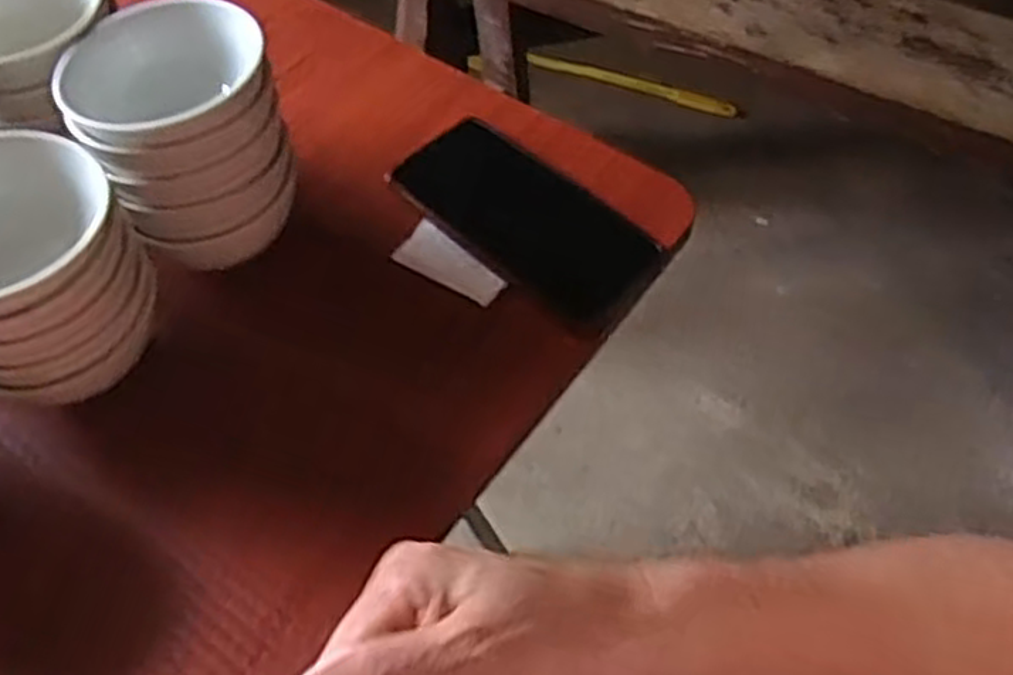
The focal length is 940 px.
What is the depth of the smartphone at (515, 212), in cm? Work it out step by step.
Edge pixels: (421, 146), (636, 302)
Actual size parallel to the image plane: about 15.7 cm
Apparent size = sqrt((636 - 421)^2 + (302 - 146)^2) = 266 px
Distance from the camera = focal length * actual size / apparent size = 940 * 15.7 / 266 = 55.5 cm
